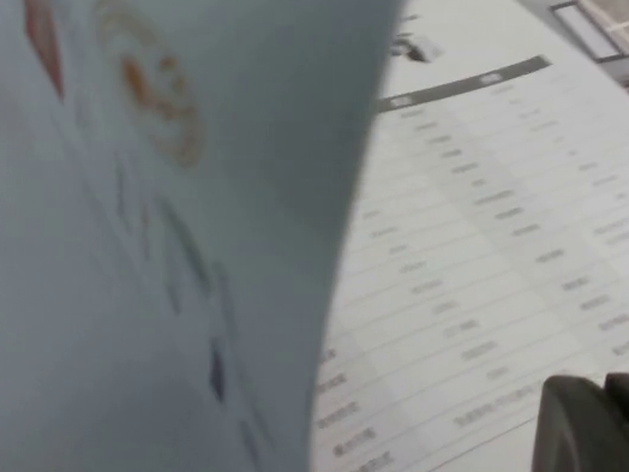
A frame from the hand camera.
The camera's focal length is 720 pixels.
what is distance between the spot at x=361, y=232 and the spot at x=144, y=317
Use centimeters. roughly 8.5 centimetres
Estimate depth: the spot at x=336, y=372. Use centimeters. roughly 22.7 centimetres
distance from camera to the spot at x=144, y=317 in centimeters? roughly 23.2 centimetres
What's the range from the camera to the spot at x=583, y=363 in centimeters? roughly 24.1 centimetres
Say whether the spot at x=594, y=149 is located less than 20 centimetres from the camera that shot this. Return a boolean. false
